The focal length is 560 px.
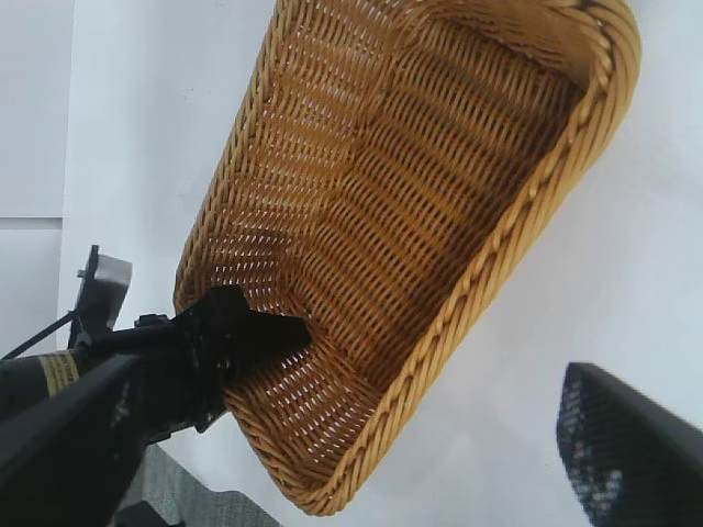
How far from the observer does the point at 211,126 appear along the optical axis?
491 millimetres

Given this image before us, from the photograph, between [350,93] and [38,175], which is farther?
[38,175]

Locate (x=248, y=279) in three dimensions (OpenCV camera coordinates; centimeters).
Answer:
(-7.5, 2.0, 39.9)

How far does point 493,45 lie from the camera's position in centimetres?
31.8

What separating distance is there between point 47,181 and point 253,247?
452 millimetres

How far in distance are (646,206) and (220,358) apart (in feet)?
0.785

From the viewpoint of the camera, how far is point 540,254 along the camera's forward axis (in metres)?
0.301

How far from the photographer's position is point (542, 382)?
0.987ft

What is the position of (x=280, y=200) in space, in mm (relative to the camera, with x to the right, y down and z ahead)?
(-50, -34, 380)

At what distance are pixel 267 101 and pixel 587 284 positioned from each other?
203mm

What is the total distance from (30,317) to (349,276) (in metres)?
0.560

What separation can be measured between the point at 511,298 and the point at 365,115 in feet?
0.504

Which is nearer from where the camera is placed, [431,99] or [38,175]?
[431,99]

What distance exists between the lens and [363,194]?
0.378 metres

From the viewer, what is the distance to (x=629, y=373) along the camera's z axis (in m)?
0.273

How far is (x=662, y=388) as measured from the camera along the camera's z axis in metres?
0.263

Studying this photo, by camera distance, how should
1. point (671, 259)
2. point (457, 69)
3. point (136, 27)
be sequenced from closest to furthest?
point (671, 259) < point (457, 69) < point (136, 27)

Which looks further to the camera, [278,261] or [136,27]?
[136,27]

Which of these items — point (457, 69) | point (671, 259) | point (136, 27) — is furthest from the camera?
point (136, 27)

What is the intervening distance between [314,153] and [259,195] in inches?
1.82

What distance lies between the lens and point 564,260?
293mm

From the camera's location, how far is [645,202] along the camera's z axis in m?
0.269

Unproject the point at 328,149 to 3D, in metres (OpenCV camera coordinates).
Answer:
(-0.017, -0.068, 0.375)
